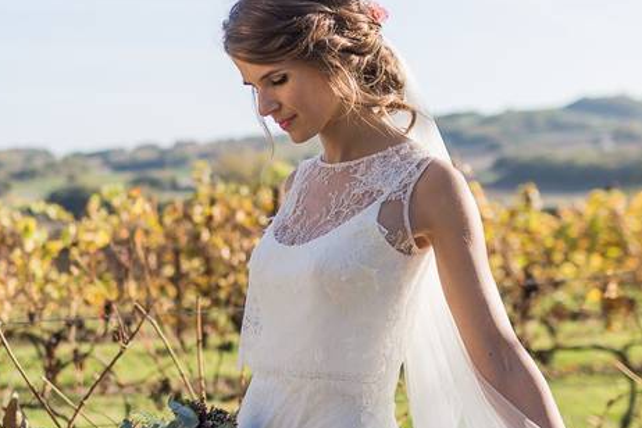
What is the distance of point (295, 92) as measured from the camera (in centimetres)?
228

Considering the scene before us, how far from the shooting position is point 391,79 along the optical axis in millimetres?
2498

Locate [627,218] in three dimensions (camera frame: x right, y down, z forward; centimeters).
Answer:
(288, 4, 1069)

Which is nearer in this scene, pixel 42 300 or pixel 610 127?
pixel 42 300

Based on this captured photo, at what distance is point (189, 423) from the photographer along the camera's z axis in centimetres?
212

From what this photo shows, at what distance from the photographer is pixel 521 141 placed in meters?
77.1

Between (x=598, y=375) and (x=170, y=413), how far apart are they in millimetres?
7956

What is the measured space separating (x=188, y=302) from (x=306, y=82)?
652 centimetres

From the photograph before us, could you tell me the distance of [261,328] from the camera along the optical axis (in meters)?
2.39

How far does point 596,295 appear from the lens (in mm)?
8311

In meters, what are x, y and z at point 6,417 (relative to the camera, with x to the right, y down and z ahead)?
(-0.90, 0.58, 3.15)

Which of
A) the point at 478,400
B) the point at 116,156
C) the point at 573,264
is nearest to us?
the point at 478,400

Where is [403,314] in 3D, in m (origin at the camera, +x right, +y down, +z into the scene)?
(0.17, 0.20, 2.27)

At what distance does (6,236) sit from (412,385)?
21.3 ft

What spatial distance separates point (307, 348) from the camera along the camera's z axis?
2.26 metres

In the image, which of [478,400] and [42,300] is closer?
[478,400]

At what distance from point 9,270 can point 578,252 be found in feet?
17.6

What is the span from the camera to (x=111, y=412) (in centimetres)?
677

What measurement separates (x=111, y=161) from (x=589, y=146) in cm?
3973

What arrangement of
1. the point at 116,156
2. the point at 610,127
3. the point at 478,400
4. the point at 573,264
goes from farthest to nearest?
the point at 610,127
the point at 116,156
the point at 573,264
the point at 478,400

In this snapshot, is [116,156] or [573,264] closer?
[573,264]

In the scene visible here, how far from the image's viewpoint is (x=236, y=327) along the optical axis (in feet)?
29.5

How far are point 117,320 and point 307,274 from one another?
1.05 m
